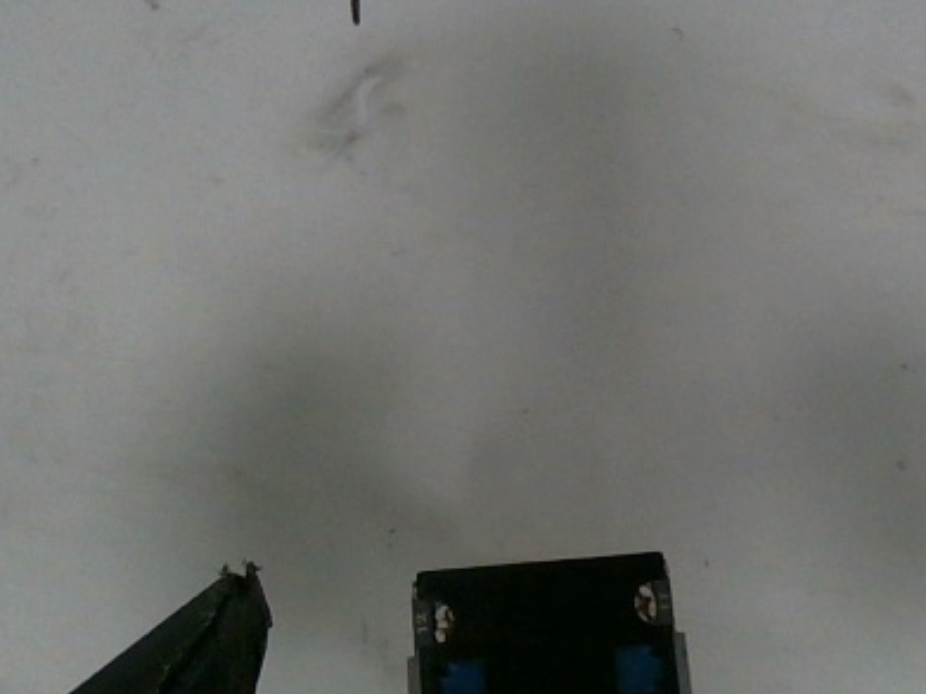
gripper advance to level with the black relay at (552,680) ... 0.5 cm
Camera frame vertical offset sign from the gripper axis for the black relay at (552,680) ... down
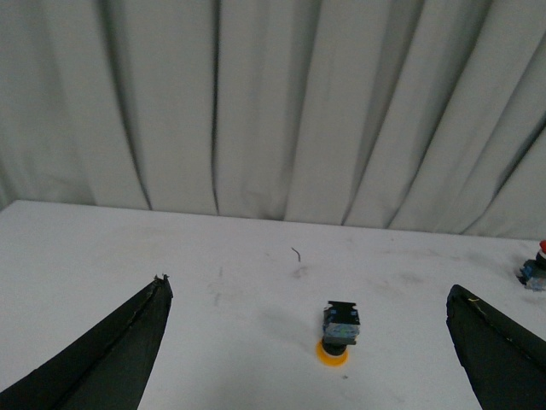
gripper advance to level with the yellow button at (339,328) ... 17.1 cm
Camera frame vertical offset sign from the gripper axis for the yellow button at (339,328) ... down
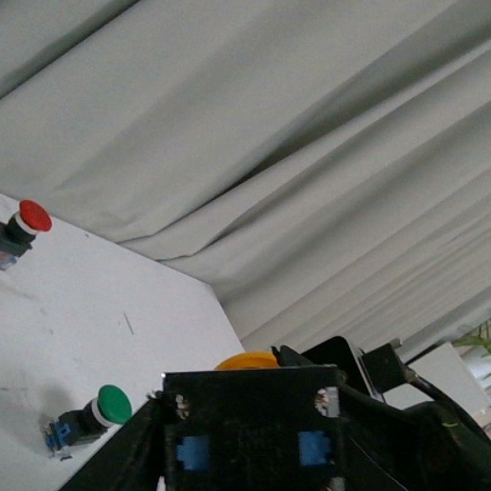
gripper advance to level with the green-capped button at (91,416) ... 23.0 cm
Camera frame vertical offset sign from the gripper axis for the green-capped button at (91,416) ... down
